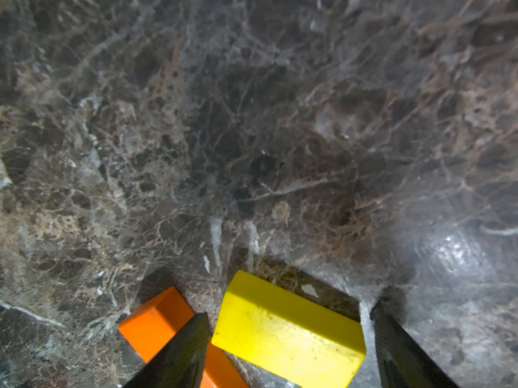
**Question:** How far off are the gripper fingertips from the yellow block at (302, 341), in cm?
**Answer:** 0.9 cm

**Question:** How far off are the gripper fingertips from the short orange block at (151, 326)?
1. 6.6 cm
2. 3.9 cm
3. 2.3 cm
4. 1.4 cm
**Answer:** 1

